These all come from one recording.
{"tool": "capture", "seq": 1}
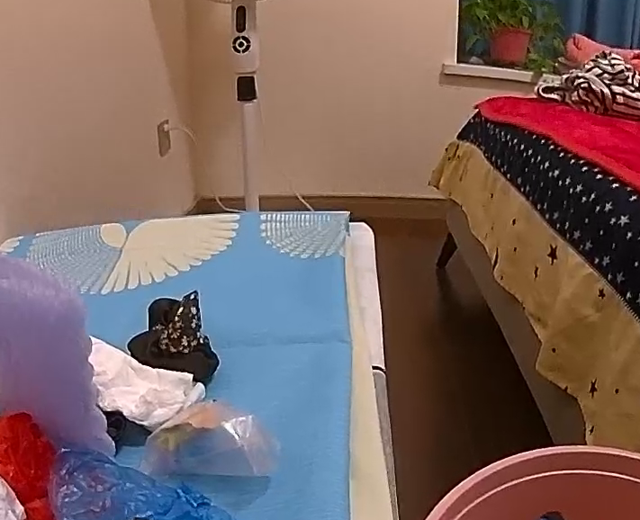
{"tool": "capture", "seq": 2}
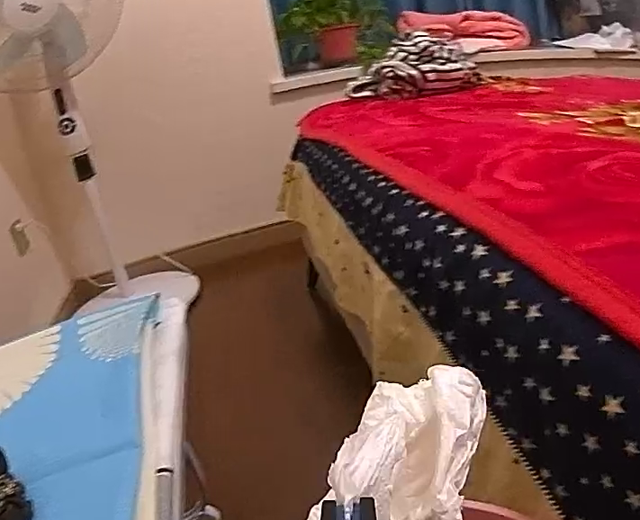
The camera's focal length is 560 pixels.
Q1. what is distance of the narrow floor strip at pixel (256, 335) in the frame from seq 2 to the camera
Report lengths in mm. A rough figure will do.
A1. 1293mm

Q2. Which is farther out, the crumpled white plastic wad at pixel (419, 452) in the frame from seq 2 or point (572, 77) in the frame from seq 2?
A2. Point (572, 77) in the frame from seq 2

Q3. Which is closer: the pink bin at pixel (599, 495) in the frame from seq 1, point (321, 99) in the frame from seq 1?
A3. The pink bin at pixel (599, 495) in the frame from seq 1

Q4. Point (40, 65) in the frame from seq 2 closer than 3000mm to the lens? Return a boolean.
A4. True

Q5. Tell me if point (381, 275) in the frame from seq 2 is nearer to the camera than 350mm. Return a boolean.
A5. False

